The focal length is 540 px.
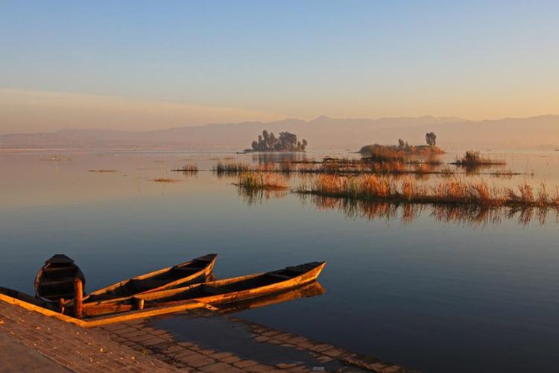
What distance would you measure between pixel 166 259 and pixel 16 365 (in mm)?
13176

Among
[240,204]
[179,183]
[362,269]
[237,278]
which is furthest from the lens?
[179,183]

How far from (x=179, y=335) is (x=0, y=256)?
43.4 feet

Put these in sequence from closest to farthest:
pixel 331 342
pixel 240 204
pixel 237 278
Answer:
1. pixel 331 342
2. pixel 237 278
3. pixel 240 204

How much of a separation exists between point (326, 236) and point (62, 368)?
19269mm

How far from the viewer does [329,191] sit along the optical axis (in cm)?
4181

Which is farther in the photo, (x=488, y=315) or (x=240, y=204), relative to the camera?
(x=240, y=204)

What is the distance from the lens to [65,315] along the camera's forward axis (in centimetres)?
1163

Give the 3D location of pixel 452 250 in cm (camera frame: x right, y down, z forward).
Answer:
(731, 269, 2281)

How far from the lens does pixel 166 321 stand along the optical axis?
1231 cm

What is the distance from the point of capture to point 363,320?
14.0 m

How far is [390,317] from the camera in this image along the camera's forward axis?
14172mm

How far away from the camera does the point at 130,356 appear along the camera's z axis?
30.7 feet

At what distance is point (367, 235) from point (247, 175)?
2732 cm

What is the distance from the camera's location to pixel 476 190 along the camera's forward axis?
36531mm

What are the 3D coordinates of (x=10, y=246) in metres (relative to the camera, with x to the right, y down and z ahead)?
(-11.48, 2.56, 23.03)

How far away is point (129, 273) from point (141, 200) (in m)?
21.8

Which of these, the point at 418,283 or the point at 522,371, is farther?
the point at 418,283

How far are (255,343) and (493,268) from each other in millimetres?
11790

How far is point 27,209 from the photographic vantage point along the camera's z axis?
34.6 m

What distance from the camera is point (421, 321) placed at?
541 inches

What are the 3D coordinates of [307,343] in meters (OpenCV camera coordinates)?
(0.56, 3.17, 10.91)

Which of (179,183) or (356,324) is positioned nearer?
(356,324)
